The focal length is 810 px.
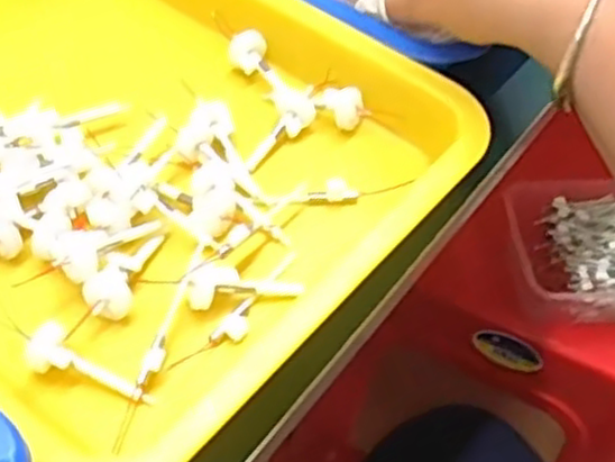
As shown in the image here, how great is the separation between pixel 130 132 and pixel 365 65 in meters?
0.122

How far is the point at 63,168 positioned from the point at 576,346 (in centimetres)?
45.4

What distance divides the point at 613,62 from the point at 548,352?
0.369 meters

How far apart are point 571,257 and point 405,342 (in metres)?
0.169

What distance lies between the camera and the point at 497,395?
0.716m

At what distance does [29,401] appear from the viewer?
317 millimetres

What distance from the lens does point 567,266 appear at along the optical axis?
0.644 m

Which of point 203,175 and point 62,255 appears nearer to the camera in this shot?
point 62,255

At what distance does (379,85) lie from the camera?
41.3 cm

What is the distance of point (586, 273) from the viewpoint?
0.640 metres

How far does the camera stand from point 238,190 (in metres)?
0.378

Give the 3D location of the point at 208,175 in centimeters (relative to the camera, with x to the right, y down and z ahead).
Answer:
(-4.6, -2.5, 38.0)

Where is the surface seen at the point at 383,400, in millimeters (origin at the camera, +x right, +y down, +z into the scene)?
(77, 173, 822)

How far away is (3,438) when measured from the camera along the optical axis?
0.804 feet

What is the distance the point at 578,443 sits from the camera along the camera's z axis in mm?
700

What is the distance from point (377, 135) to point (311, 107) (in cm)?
3.7

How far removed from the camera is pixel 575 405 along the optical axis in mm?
675

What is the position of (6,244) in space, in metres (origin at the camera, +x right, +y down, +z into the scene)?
(-0.131, 0.006, 0.350)

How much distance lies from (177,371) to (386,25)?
21.6 centimetres
